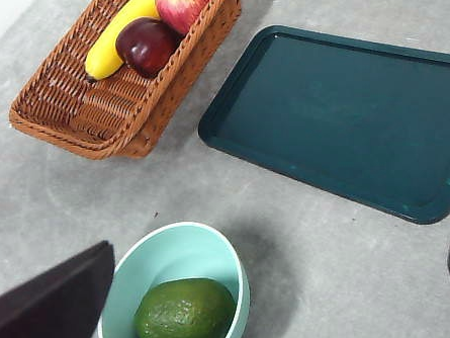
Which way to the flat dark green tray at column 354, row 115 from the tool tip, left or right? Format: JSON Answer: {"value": "right"}
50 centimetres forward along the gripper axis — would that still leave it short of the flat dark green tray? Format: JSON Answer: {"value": false}
